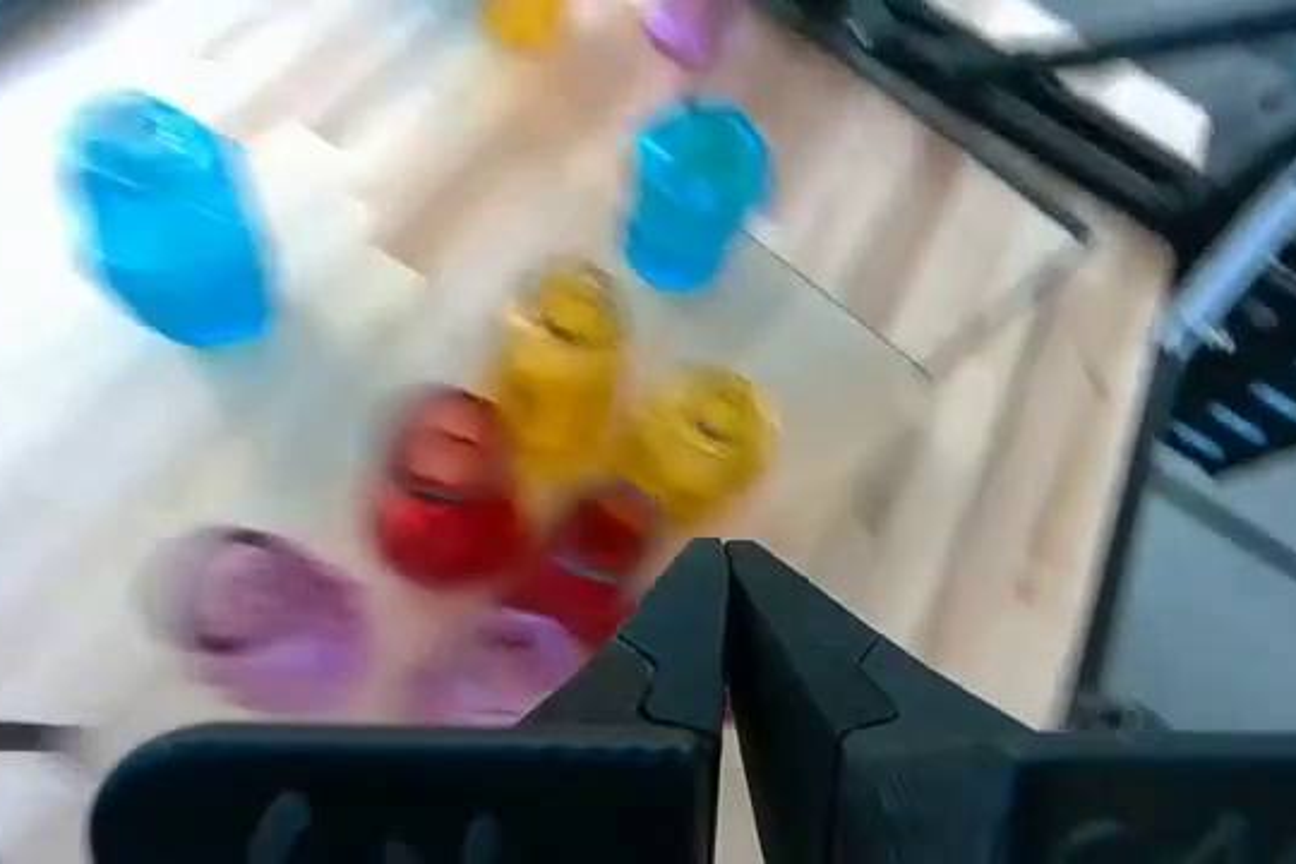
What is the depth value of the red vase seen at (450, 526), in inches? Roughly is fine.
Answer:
11 inches
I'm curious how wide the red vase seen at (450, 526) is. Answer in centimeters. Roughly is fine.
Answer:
5 centimeters
